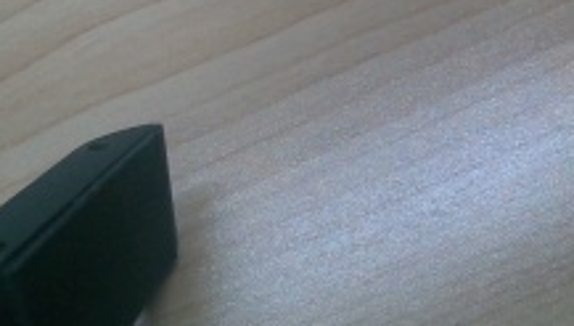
What depth would a depth sensor at the camera report for the point at (342, 83)? -> ~52 millimeters
Work out how far the point at (342, 83) is from the point at (503, 78). -> ~15 millimeters
Estimate the true distance between the point at (297, 208) and the point at (231, 133). -> ~9 millimeters
